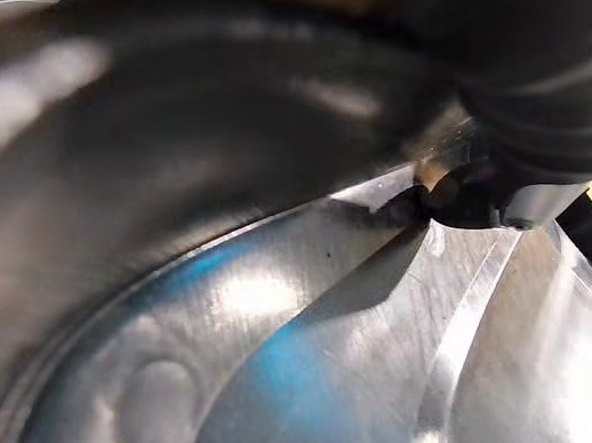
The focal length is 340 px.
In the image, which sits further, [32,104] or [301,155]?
[301,155]

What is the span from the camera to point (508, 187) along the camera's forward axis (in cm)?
7.4

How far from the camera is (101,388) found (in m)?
0.059

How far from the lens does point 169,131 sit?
0.064 metres

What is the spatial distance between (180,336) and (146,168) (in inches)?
1.28

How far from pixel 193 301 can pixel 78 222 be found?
0.025m

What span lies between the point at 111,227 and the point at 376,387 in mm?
69

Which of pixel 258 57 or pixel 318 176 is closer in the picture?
pixel 258 57

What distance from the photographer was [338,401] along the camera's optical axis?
76 mm

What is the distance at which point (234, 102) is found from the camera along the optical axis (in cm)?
6.4

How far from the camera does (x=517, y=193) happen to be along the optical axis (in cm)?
7.0

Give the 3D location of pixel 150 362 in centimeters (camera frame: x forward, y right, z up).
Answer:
(6.4, -2.7, -2.6)

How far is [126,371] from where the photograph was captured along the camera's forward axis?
62mm

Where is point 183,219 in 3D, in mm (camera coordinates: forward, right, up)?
(70, -23, 0)

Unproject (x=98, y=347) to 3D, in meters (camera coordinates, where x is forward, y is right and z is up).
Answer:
(0.062, -0.036, -0.023)

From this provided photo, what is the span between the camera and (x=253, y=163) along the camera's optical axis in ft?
0.234

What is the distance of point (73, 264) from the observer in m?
0.062

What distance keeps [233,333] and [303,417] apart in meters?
0.023

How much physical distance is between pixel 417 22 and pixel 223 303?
0.060 m
